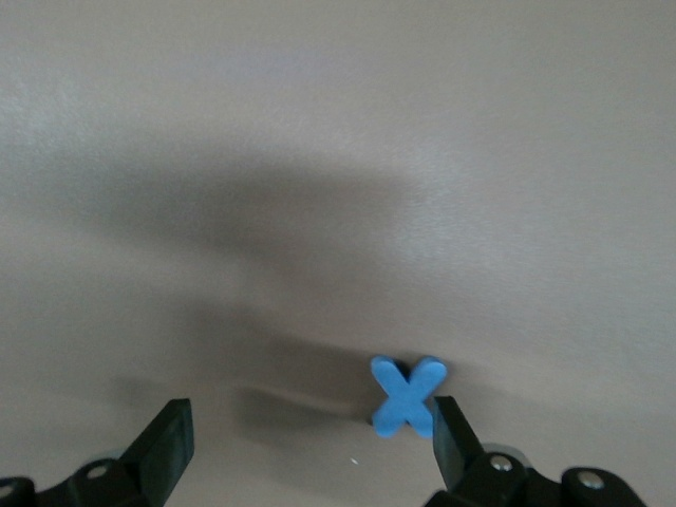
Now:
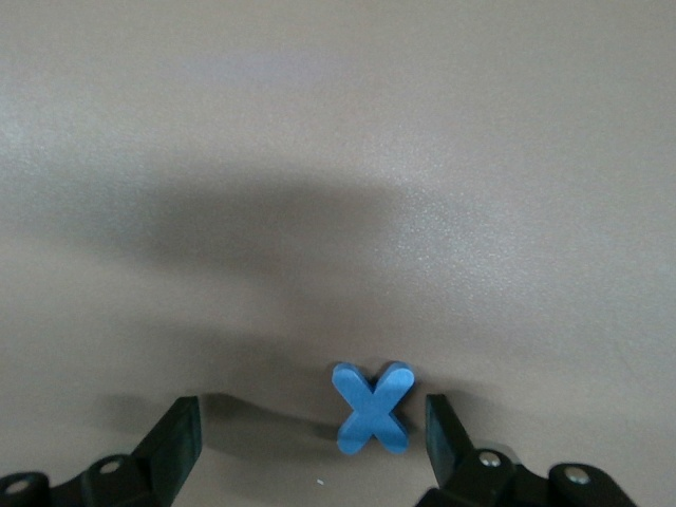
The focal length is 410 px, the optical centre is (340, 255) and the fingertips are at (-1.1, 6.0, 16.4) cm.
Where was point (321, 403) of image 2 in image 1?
[359, 390]
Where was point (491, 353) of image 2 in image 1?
[514, 351]
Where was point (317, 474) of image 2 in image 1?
[351, 454]
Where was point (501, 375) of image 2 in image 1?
[521, 371]
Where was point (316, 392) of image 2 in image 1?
[355, 380]
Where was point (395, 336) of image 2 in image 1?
[425, 330]
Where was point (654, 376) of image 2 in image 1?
[658, 376]
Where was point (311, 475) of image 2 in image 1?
[345, 455]
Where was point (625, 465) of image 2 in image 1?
[629, 456]
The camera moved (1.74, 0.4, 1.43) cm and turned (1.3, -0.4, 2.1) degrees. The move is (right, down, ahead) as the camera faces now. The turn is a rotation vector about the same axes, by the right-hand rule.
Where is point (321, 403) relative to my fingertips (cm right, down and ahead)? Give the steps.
In image 1: (359, 390)
Lens distortion: small
With the camera's turn undone = (359, 390) rotated by (-1.3, 0.4, -2.1) degrees = (367, 400)
Shift in x = 367 - 321 = 46 px
Pixels from centre = 367 - 340 = 27 px
Depth = (focal length * move right - pixels from centre * move ahead) / shift = (410 * 1.74 - 27 * 1.43) / 46 = (713.4 - 38.61) / 46 = 674.79 / 46 = 14.7 cm
Right of the camera = (x - centre x) * depth / focal length = (321 - 340) * 14.7 / 410 = -0.7 cm
Down from the camera = (y - centre y) * depth / focal length = (403 - 255) * 14.7 / 410 = 5.3 cm
Offset = (right, down, depth) - fingertips = (-0.7, 5.3, 14.7) - (-1.1, 6.0, 16.4) = (0.4, -0.7, -1.7) cm
Would the fingertips close on that exact spot? yes
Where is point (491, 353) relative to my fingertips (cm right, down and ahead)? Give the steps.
In image 1: (514, 351)
Lens distortion: small
With the camera's turn undone = (514, 351) rotated by (-1.3, 0.4, -2.1) degrees = (522, 355)
Shift in x = 522 - 491 = 31 px
Pixels from centre = 522 - 340 = 182 px
Depth = (focal length * move right - pixels from centre * move ahead) / shift = (410 * 1.74 - 182 * 1.43) / 31 = (713.4 - 260.26) / 31 = 453.14 / 31 = 14.6 cm
Right of the camera = (x - centre x) * depth / focal length = (491 - 340) * 14.6 / 410 = 5.4 cm
Down from the camera = (y - centre y) * depth / focal length = (353 - 255) * 14.6 / 410 = 3.5 cm
Offset = (right, down, depth) - fingertips = (5.4, 3.5, 14.6) - (-1.1, 6.0, 16.4) = (6.5, -2.5, -1.8) cm
Would the fingertips close on that exact spot? no
